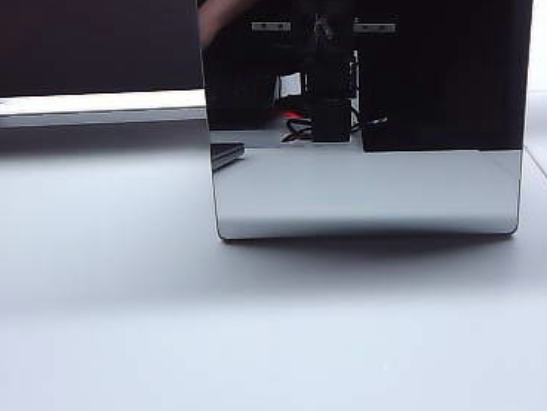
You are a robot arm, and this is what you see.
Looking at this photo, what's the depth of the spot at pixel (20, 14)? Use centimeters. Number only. 63.9
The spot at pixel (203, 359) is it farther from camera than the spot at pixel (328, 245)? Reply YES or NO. NO
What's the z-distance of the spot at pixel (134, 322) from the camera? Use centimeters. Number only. 38.2
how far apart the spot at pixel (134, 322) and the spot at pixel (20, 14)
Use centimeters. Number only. 39.0
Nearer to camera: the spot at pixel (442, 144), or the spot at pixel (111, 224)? spot at pixel (442, 144)
